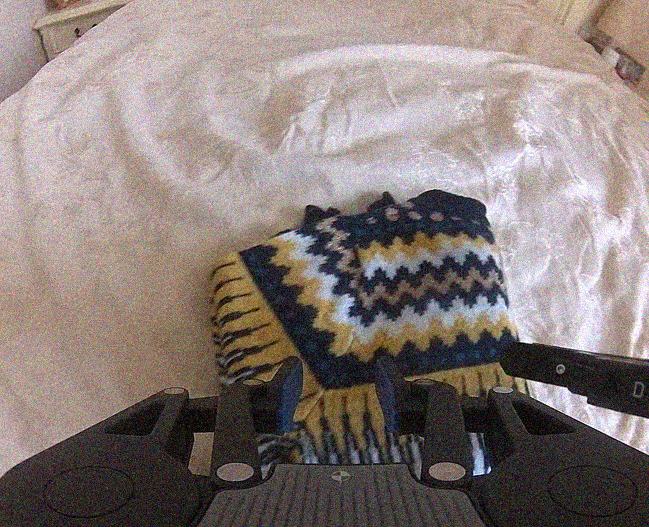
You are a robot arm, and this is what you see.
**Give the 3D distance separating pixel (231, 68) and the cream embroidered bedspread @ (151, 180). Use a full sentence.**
As the crow flies, pixel (231, 68) to the cream embroidered bedspread @ (151, 180) is 25.2 cm.

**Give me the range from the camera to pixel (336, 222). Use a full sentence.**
Pixel (336, 222) is at a depth of 26.6 cm.

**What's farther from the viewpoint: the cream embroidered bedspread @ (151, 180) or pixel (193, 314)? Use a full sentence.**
Between the cream embroidered bedspread @ (151, 180) and pixel (193, 314), the object deeper in the scene is the cream embroidered bedspread @ (151, 180).

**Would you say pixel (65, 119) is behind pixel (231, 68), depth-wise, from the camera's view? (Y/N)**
N

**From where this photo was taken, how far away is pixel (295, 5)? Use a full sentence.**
Measured from the camera, pixel (295, 5) is 66.4 cm away.

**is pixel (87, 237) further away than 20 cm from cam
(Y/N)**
Y

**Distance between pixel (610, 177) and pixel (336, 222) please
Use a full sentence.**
Going straight from pixel (610, 177) to pixel (336, 222) covers 53.9 cm.

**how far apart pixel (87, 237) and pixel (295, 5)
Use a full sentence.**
The direct distance between pixel (87, 237) and pixel (295, 5) works out to 70.5 cm.

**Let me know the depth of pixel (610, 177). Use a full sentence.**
Along the camera's viewing axis, pixel (610, 177) is 46.6 cm out.

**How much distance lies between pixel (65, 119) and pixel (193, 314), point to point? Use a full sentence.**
The segment joining pixel (65, 119) and pixel (193, 314) has a length of 34.9 cm.

